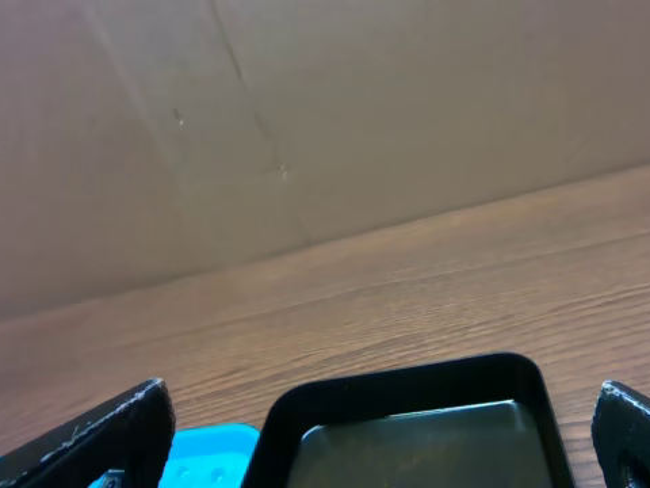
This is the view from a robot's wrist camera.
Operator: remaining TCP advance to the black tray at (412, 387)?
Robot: 16.9 centimeters
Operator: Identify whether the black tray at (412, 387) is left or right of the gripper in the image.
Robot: right
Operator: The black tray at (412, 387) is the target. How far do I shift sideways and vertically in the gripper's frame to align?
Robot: 2.1 centimeters right and 15.1 centimeters down
